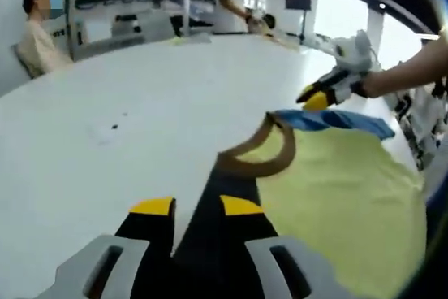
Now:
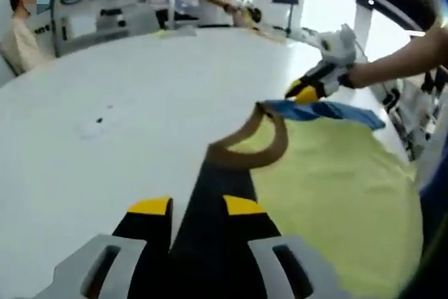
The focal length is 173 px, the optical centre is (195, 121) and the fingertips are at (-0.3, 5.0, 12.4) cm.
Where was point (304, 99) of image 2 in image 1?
[314, 105]
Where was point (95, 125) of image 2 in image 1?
[107, 130]
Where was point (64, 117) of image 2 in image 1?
[77, 121]
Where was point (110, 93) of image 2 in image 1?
[124, 99]
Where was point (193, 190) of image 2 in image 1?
[200, 196]
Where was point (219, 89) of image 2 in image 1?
[231, 98]
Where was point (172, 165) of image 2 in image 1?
[181, 171]
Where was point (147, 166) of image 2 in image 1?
[156, 172]
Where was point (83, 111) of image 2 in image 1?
[96, 116]
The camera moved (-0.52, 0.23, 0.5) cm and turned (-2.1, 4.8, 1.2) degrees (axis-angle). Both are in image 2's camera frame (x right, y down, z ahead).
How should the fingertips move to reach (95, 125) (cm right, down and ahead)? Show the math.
Same point in image 1: (107, 130)
Lens distortion: too large to triangulate
Depth by eye ≈ 20.6 cm
Right of the camera ≈ -13.6 cm
Down from the camera ≈ 0.5 cm
From the fingertips = (right, down, depth) − fingertips = (-13.6, 0.5, 20.6) − (-0.3, 5.0, 12.4) = (-13.3, -4.5, 8.2) cm
Between the fingers? no
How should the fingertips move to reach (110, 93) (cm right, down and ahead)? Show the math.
Same point in image 1: (124, 99)
Lens distortion: small
Corrected for the turn = (124, 99) rotated by (2.1, -4.8, -1.2) degrees = (105, 93)
Shift in x = 105 − 110 = -5 px, too small to triangulate
Depth by eye ≈ 27.9 cm
Right of the camera ≈ -15.1 cm
Down from the camera ≈ -5.1 cm
From the fingertips = (right, down, depth) − fingertips = (-15.1, -5.1, 27.9) − (-0.3, 5.0, 12.4) = (-14.8, -10.1, 15.5) cm
Between the fingers? no
